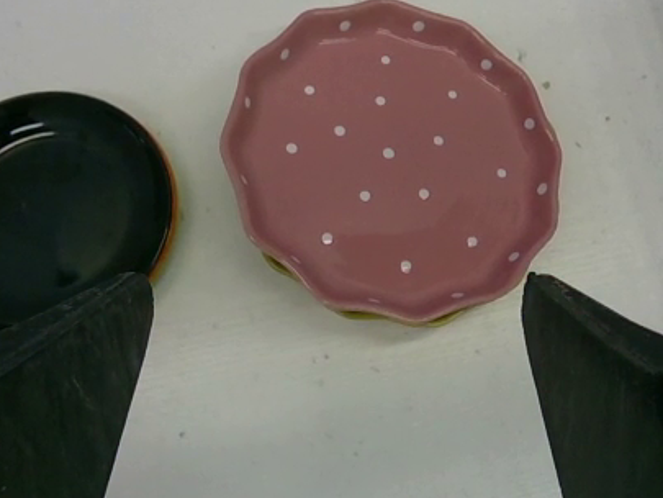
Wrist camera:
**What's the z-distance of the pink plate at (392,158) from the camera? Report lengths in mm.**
about 359 millimeters

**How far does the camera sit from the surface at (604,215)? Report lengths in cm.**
about 40.2 centimeters

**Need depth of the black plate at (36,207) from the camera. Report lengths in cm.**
about 38.7 centimeters

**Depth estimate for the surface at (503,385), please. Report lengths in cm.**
about 38.2 centimeters

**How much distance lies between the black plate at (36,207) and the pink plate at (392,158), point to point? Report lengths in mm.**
about 213 millimeters

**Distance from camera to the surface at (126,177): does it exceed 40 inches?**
no

